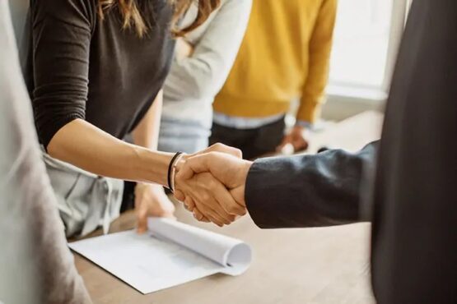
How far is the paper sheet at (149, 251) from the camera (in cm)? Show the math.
Opposite edges: (68, 243), (251, 258)
True span: about 27.7 cm
Span in pixels = sqrt((251 - 68)^2 + (258 - 243)^2) = 184 px
Focal length: about 630 px
Distance = focal length * true span / span in pixels = 630 * 27.7 / 184 = 94.8 cm
